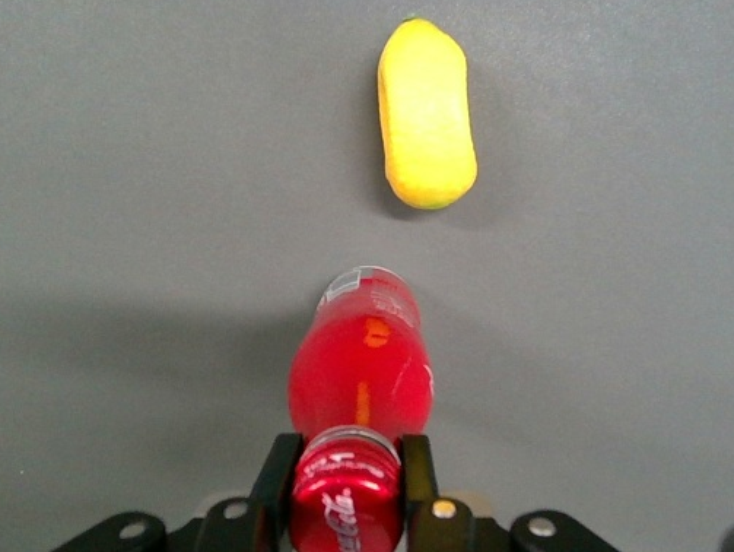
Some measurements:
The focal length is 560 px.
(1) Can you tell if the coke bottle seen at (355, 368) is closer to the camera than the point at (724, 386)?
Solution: Yes
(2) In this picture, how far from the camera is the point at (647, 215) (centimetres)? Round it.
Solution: 30 cm
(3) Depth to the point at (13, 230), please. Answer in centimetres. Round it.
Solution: 29 cm
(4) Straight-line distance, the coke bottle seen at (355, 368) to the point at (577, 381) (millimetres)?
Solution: 190 mm
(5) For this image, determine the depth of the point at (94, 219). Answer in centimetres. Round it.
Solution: 29 cm
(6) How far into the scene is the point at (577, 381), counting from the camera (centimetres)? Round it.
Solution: 31 cm
